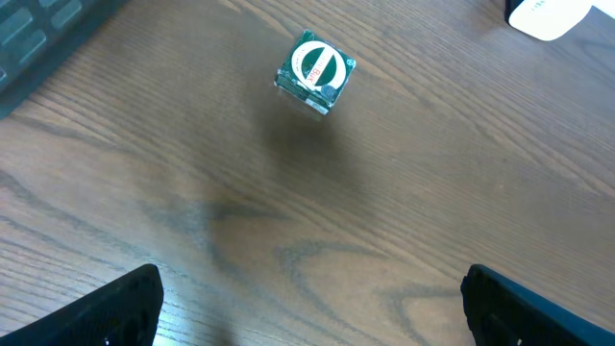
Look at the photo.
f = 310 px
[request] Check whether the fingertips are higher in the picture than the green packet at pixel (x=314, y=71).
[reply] No.
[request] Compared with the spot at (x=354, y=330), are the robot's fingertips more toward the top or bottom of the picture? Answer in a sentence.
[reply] The robot's fingertips are nearer the top of the picture than the spot at (x=354, y=330).
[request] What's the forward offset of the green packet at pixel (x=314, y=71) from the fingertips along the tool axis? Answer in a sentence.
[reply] The remaining forward travel before the fingers are even with the green packet at pixel (x=314, y=71) is 242 millimeters.
